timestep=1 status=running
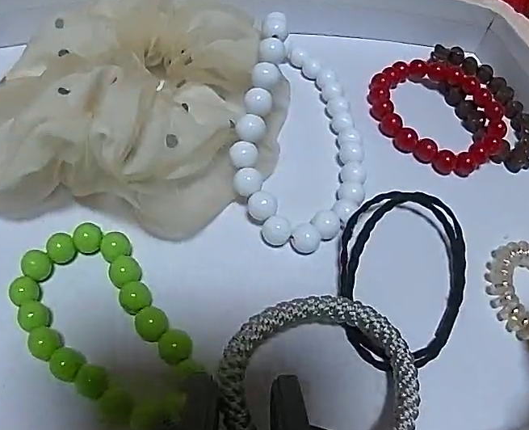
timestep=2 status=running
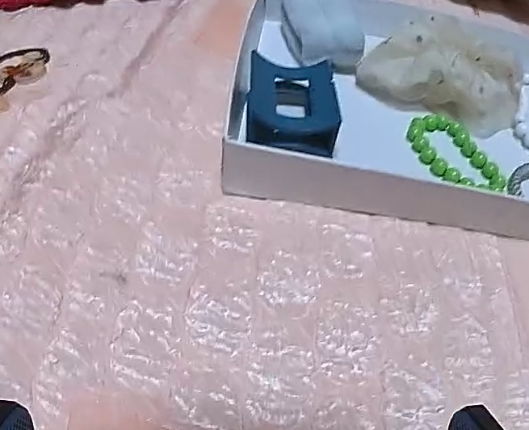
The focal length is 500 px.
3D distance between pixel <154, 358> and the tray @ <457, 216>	162 mm
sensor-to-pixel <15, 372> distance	173 mm
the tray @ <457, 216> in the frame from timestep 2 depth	241 mm
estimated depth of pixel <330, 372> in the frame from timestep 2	187 mm
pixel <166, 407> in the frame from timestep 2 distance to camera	171 mm
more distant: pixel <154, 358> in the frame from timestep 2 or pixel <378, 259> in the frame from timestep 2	Pixel <378, 259> in the frame from timestep 2
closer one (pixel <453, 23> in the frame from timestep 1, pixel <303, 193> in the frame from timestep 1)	Pixel <303, 193> in the frame from timestep 1
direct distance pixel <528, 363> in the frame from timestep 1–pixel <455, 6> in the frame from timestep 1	191 mm
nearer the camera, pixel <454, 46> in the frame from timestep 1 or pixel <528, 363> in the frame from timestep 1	Pixel <528, 363> in the frame from timestep 1
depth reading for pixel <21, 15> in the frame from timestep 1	206 mm
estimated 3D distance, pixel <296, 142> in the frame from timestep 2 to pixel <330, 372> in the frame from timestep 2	121 mm
